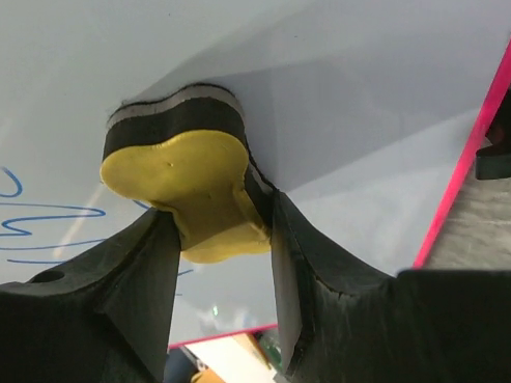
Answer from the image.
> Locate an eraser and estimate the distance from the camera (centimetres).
x=178, y=179, 11.0 centimeters
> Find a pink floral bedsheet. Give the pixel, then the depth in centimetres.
not found
